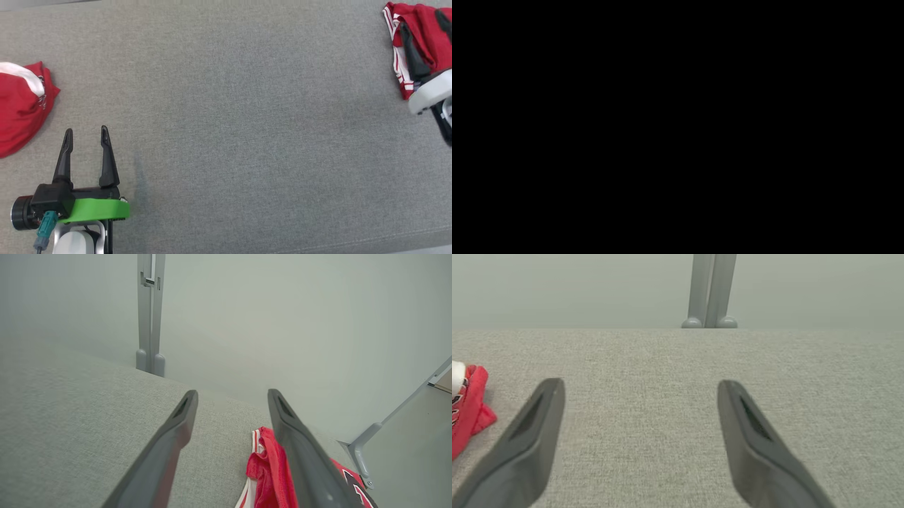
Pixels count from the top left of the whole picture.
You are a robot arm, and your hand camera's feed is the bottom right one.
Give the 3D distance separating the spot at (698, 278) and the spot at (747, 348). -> About 365mm
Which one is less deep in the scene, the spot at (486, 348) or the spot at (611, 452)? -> The spot at (611, 452)
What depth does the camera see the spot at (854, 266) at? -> About 719mm
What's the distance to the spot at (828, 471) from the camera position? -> About 231mm
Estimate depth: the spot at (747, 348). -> About 357mm
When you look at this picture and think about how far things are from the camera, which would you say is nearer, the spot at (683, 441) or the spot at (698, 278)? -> The spot at (683, 441)
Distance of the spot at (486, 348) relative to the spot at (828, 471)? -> About 296mm
